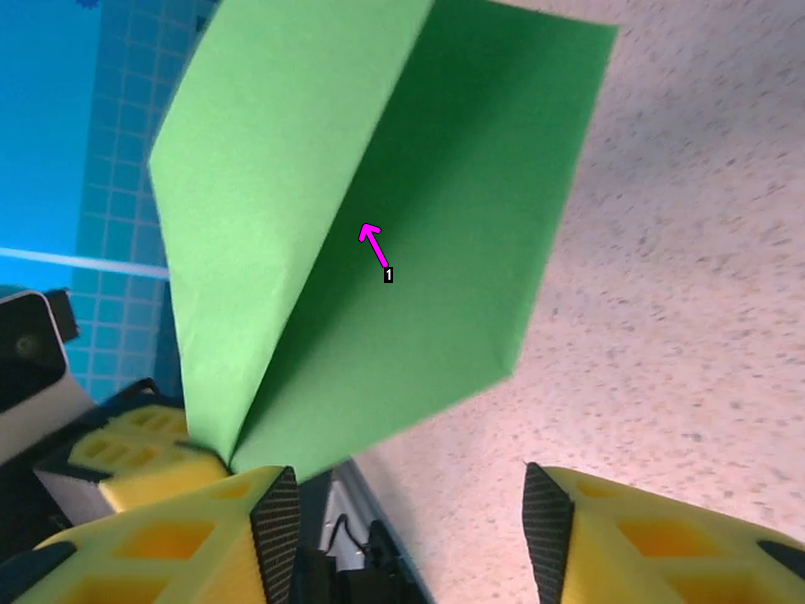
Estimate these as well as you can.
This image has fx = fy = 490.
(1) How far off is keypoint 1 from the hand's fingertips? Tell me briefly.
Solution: Something like 0.072 m.
